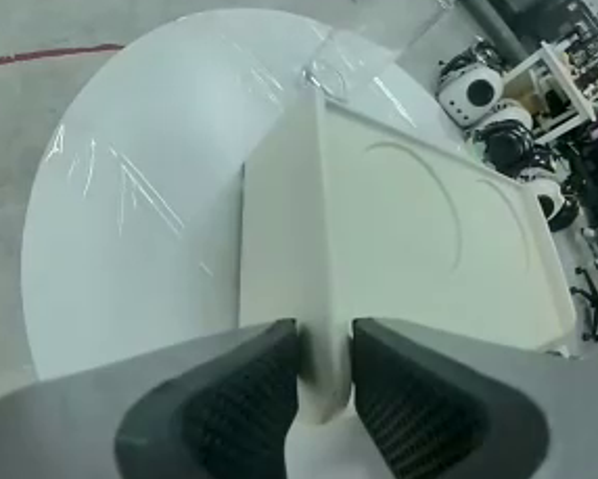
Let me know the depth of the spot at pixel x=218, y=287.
18.4 centimeters.
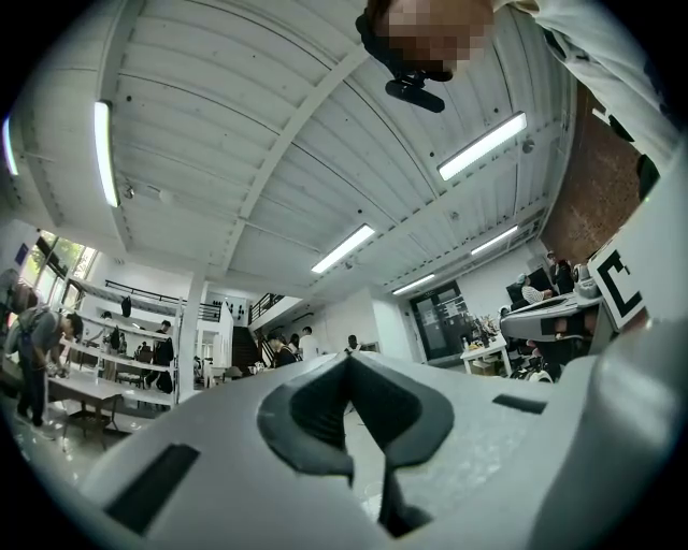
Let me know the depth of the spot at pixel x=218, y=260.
240.2 centimeters.
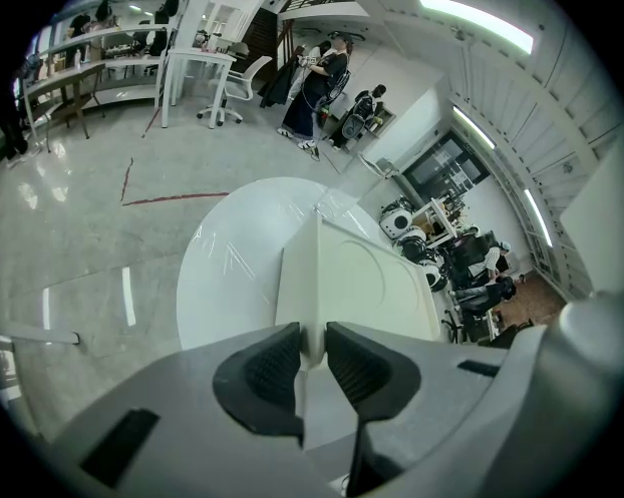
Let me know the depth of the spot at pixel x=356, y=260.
16.7 centimeters.
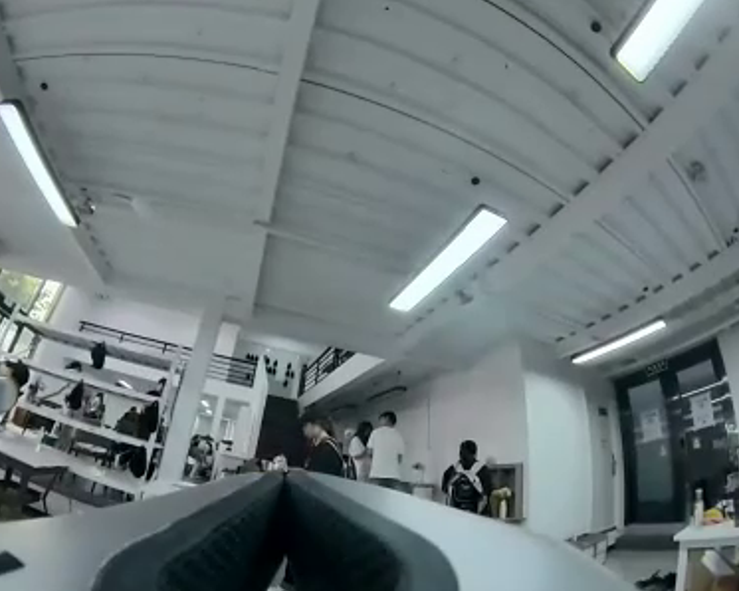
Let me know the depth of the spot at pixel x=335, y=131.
174.7 centimeters.
